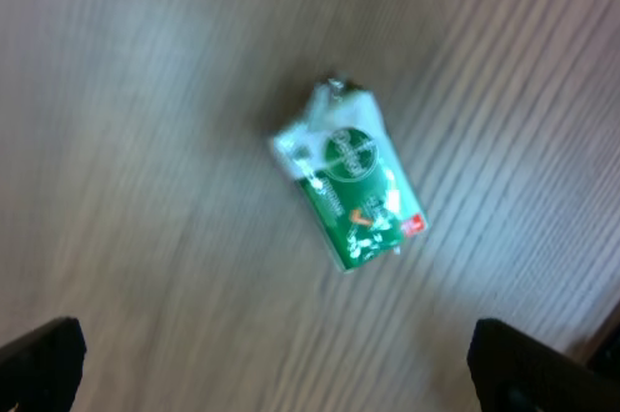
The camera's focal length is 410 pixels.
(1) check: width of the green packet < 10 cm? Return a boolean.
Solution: true
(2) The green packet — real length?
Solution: 9.5 cm
